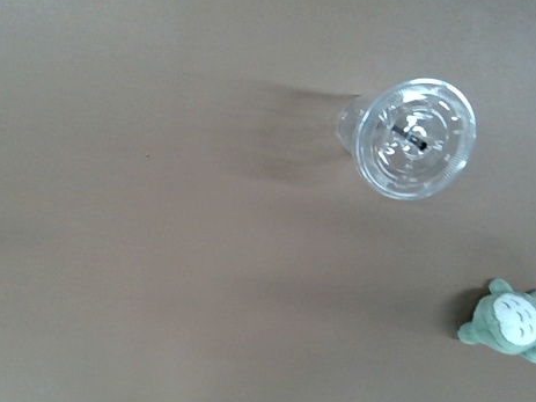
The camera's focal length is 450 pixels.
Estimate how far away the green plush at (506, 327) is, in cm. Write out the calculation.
True span ≈ 7.5 cm
Edges: (500, 351), (517, 292)
Apparent span = sqrt((517 - 500)^2 + (351 - 292)^2) = 61 px
Distance = focal length * true span / apparent span = 450 * 7.5 / 61 = 55.3 cm
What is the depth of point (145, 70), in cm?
47.4
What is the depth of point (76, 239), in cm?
54.4
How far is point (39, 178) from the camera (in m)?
0.52
